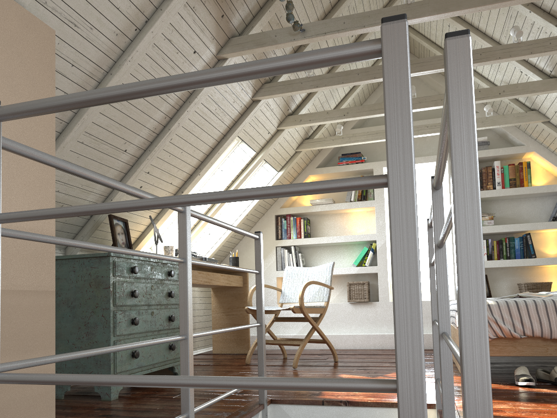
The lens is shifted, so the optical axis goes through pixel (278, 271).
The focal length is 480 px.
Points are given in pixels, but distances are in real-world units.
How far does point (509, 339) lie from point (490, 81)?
8.01 ft

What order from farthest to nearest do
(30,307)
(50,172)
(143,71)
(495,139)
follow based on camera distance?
(495,139)
(143,71)
(50,172)
(30,307)

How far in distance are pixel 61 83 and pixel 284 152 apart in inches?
95.9

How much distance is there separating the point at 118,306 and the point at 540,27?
3048mm

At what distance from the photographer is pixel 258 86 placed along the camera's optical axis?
3233 mm

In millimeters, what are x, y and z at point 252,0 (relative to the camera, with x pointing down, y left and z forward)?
(-1466, 143, 2590)

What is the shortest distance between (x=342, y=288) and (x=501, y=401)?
2860 mm

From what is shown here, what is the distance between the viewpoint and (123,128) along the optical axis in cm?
258

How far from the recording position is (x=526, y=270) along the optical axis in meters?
4.49

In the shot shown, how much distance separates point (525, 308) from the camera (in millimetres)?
2608

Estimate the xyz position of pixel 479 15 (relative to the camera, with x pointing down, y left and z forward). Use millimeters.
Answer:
(-1786, -1405, 3344)

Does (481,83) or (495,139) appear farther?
(495,139)

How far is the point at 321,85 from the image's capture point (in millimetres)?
3142

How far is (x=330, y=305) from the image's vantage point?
189 inches

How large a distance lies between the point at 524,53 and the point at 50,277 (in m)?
2.82

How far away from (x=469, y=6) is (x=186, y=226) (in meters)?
1.84

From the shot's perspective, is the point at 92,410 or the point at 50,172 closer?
the point at 50,172

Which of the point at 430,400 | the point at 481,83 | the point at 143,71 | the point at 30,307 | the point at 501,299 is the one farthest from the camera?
the point at 481,83

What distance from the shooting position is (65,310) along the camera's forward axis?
256 cm

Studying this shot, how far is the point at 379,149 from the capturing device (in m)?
4.94

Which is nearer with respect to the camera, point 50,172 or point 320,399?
point 50,172

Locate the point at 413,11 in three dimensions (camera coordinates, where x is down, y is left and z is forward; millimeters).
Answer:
(-1305, -679, 2401)

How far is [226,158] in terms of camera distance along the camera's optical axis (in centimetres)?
397
